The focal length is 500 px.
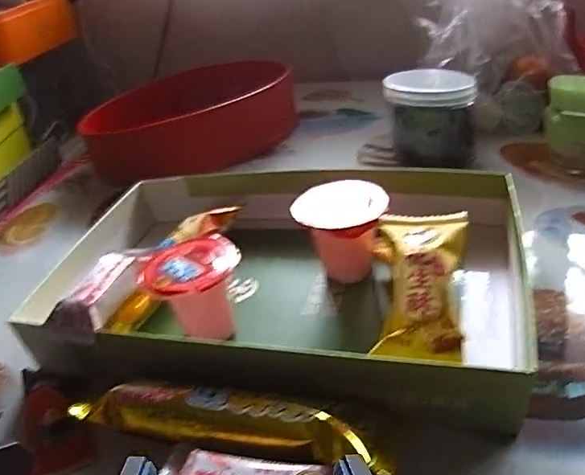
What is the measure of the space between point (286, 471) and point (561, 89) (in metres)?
0.327

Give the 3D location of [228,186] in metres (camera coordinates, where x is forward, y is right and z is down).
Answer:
(0.319, -0.040, -0.033)

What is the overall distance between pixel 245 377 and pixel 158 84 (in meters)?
0.459

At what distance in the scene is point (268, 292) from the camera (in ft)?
0.852

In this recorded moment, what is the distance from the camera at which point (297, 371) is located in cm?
17.6

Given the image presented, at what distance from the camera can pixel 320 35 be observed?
1.957 feet

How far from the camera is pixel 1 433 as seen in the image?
0.205 m

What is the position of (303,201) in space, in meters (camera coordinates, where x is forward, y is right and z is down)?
(0.251, 0.006, -0.018)

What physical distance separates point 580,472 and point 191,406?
0.494ft

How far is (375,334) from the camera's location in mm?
221

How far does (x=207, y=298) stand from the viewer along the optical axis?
0.217m

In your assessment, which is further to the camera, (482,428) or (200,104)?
(200,104)

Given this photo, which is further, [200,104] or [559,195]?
[200,104]

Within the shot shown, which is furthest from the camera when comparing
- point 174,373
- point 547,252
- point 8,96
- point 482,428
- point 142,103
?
point 142,103

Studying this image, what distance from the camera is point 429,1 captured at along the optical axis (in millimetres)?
444

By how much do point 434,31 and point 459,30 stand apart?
4.0 centimetres

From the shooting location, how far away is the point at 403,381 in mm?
164

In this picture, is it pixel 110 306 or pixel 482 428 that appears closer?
pixel 482 428

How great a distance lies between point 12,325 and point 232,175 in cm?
16.2

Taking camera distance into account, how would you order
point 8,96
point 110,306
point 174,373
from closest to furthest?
1. point 174,373
2. point 110,306
3. point 8,96

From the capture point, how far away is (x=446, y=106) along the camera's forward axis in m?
0.336

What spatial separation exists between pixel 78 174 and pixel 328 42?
34.1 centimetres

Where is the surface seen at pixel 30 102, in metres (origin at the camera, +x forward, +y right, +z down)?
(0.585, -0.341, -0.198)
